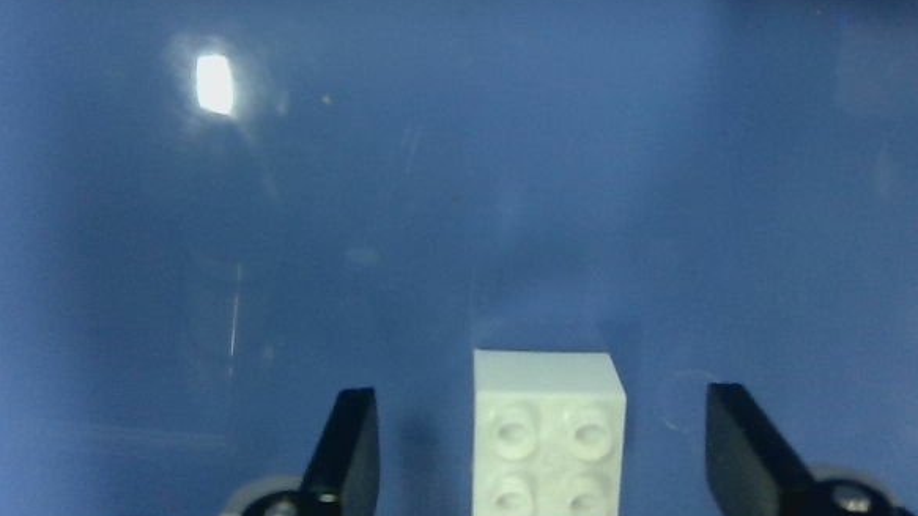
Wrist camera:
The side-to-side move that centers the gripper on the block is 0.2 cm right.
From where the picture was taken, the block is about 15.5 cm away.
